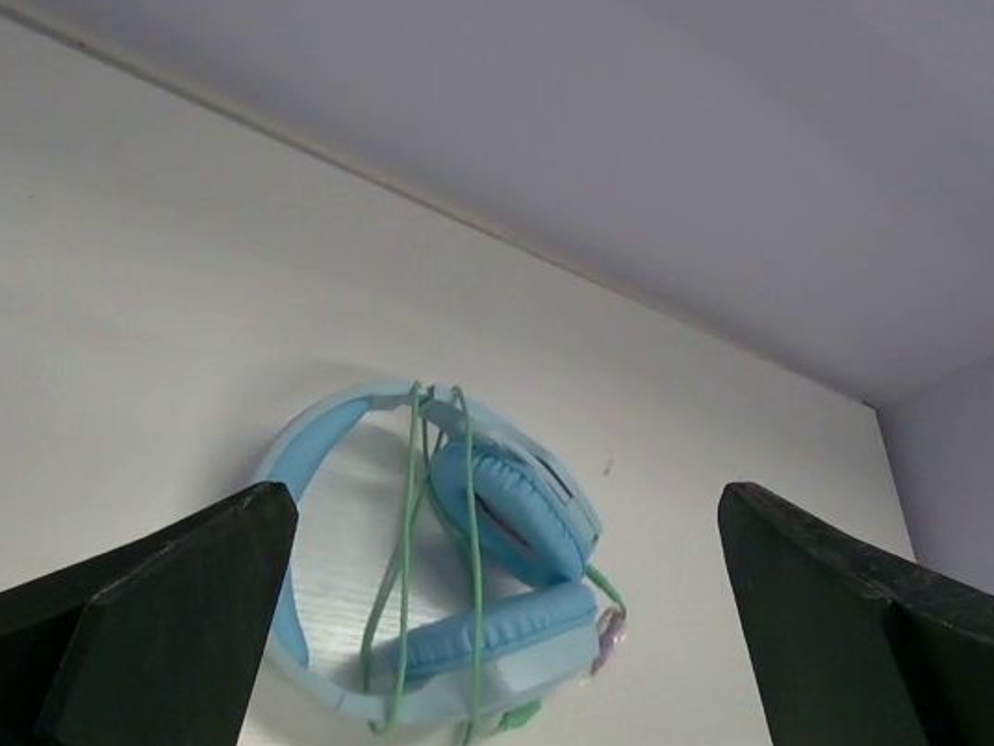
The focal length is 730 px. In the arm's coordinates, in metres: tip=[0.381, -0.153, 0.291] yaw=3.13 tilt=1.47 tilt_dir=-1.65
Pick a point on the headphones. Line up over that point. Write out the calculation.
Headphones: pixel (503, 494)
Spot straight below the gripper: (186, 706)
Gap right in the image ≈ 0.126 m
Gap up in the image ≈ 0.114 m
Image right, in the arm's axes = (cos(yaw), sin(yaw)) = (cos(3.13), sin(3.13)) = (-1.000, 0.012)
Image up, in the arm's axes = (-sin(yaw), cos(yaw)) = (-0.012, -1.000)
Move = gap right × image right + gap up × image up = 0.126 × (-1.000, 0.012) + 0.114 × (-0.012, -1.000) = (-0.127, -0.112) m
Target = tip + move = (0.381, -0.153) + (-0.127, -0.112) = (0.254, -0.265) m
Distance to move = √((-0.127)² + (-0.112)²) = 0.169 m
Lined up before moving (within 0.02 m)? 0.169 ≥ 0.02, so no
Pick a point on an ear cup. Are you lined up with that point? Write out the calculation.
Ear cup: pixel (520, 620)
Spot straight below the gripper: (186, 706)
Gap right in the image ≈ 0.130 m
Gap up in the image ≈ 0.041 m
Image right, in the arm's axes = (cos(yaw), sin(yaw)) = (cos(3.13), sin(3.13)) = (-1.000, 0.012)
Image up, in the arm's axes = (-sin(yaw), cos(yaw)) = (-0.012, -1.000)
Move = gap right × image right + gap up × image up = 0.130 × (-1.000, 0.012) + 0.041 × (-0.012, -1.000) = (-0.130, -0.039) m
Target = tip + move = (0.381, -0.153) + (-0.130, -0.039) = (0.251, -0.192) m
Distance to move = √((-0.130)² + (-0.039)²) = 0.136 m
Lined up (within 0.02 m)? 0.136 ≥ 0.02, so no
